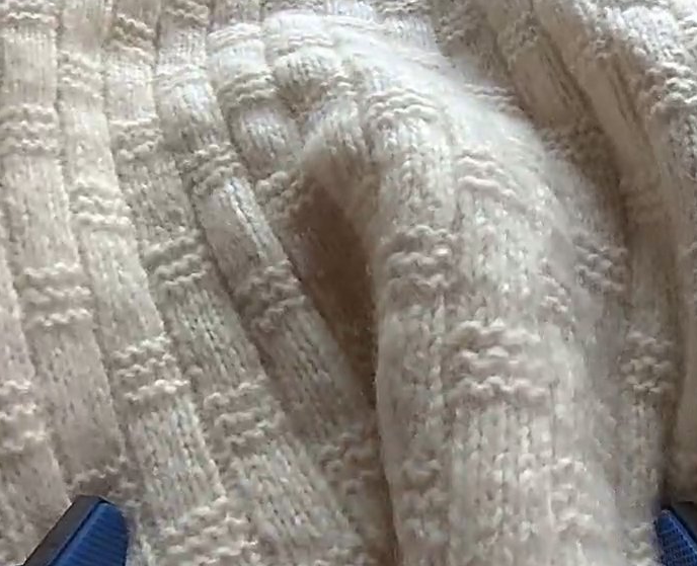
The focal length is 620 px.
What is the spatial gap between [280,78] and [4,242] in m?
0.071

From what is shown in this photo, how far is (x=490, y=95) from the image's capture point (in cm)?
13.9

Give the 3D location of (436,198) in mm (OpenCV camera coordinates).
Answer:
(14, -13, 96)

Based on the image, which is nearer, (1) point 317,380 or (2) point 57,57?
(1) point 317,380

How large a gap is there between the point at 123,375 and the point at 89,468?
0.059ft

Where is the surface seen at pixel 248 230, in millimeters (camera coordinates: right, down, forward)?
(-19, -10, 120)

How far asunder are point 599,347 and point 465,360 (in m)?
0.033

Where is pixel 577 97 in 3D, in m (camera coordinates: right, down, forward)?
(0.051, -0.042, 0.129)

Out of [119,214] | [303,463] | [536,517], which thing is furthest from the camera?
[119,214]

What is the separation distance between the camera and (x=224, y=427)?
10.4cm

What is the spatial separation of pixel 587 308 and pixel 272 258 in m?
0.058

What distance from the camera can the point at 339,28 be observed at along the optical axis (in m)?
0.159

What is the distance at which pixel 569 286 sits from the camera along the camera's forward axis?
0.101 m

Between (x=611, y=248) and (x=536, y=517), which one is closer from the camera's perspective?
(x=536, y=517)

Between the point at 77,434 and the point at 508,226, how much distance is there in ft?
0.269

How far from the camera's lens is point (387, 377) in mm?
91

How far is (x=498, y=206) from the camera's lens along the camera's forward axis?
3.81 inches

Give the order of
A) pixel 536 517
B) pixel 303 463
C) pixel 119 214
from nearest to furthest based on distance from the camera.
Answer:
1. pixel 536 517
2. pixel 303 463
3. pixel 119 214

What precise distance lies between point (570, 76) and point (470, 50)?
0.102ft

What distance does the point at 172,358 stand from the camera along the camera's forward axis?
0.360ft

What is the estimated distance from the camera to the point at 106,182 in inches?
4.95

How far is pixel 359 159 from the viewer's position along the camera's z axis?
0.360ft

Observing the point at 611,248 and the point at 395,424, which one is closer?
the point at 395,424
